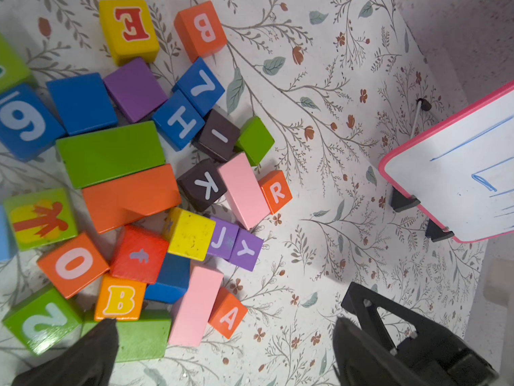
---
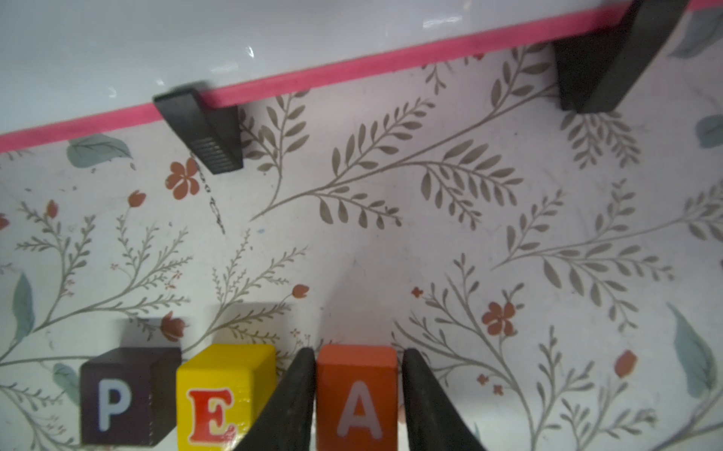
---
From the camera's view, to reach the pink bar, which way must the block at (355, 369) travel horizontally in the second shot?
Right
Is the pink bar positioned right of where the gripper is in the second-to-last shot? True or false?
False
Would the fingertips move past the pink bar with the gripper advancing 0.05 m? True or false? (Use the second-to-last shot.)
False
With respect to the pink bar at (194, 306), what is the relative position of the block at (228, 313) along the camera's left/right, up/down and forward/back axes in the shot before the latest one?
Right: 0.027 m, down: 0.013 m, forward: 0.016 m
